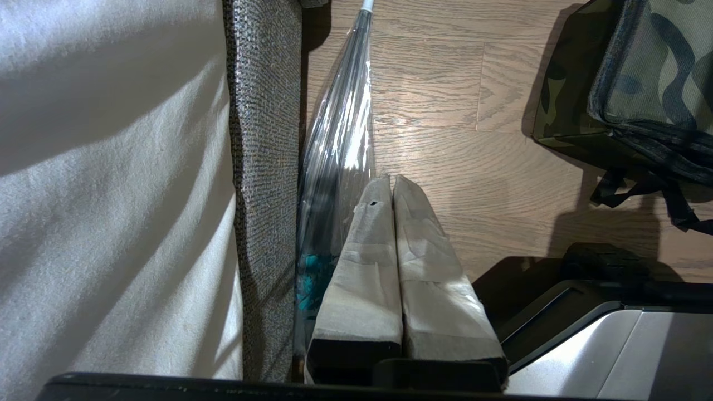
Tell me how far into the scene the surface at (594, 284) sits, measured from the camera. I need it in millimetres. 379
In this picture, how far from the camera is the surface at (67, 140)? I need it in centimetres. 11.3
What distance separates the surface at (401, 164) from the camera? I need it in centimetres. 57.1
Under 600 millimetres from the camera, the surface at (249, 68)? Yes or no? Yes.
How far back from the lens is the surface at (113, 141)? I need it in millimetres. 133
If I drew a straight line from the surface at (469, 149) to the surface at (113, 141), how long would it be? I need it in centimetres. 51.5
